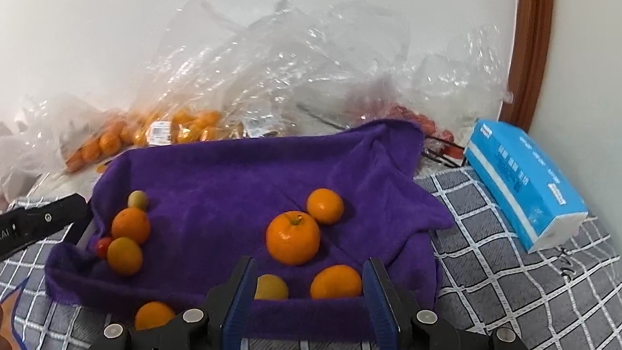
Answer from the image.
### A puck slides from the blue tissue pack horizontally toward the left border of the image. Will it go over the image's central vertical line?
yes

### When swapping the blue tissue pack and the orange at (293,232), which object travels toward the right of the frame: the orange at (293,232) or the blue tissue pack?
the orange

